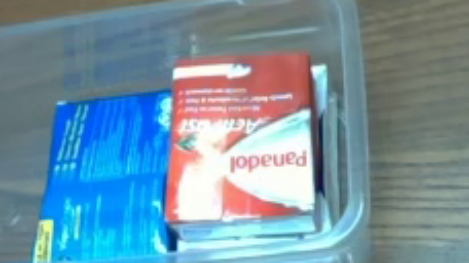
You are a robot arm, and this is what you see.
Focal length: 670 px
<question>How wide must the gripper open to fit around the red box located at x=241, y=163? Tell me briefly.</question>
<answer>The width of the red box located at x=241, y=163 is 7 centimeters.</answer>
